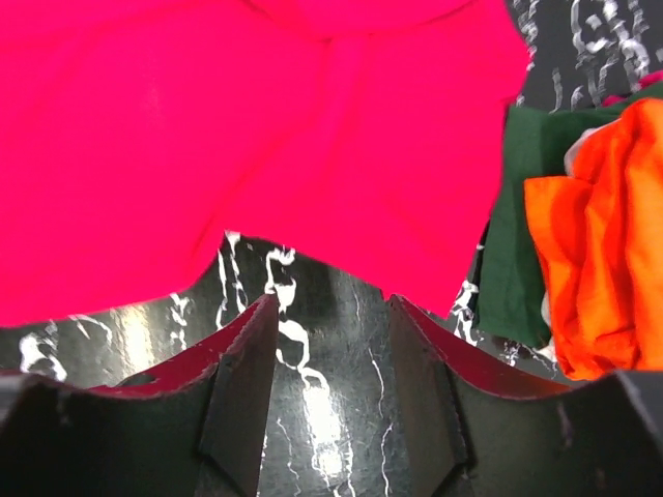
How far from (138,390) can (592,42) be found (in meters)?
0.423

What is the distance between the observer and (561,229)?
0.940 feet

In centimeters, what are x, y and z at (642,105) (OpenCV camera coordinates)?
(16.9, -8.2, 22.1)

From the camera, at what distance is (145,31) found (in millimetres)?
286

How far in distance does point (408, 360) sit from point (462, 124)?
255mm

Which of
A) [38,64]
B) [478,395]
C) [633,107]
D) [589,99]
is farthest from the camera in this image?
[589,99]

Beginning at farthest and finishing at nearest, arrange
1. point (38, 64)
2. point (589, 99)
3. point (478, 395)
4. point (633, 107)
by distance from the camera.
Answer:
point (589, 99)
point (38, 64)
point (633, 107)
point (478, 395)

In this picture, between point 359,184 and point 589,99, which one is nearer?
point 359,184

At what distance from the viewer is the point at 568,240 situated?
0.923 ft

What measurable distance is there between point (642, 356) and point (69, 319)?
1.220ft

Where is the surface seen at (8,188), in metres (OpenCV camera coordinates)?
(-0.222, -0.044, 0.273)

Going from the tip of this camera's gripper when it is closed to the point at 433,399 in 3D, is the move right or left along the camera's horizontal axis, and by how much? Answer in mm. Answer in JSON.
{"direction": "right", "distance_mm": 21}

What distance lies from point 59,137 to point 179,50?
0.340 ft

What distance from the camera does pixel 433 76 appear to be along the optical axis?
31.2 centimetres

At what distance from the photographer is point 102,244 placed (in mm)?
280

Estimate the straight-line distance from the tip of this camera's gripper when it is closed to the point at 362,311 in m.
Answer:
0.162

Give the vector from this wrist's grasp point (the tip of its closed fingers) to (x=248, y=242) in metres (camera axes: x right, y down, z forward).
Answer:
(-0.062, -0.027, 0.148)

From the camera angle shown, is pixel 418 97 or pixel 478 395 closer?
pixel 478 395

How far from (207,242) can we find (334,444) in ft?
0.578

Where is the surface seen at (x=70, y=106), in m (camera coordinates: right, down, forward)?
(-0.184, -0.102, 0.279)

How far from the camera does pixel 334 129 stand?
0.298 meters

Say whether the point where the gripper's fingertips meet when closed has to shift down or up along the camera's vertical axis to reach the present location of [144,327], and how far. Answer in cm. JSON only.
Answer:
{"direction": "down", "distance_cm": 3.4}

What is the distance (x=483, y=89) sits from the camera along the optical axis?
316mm

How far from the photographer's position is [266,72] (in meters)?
0.296

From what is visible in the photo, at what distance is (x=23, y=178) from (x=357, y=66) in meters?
0.248

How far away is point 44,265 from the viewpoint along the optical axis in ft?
0.900
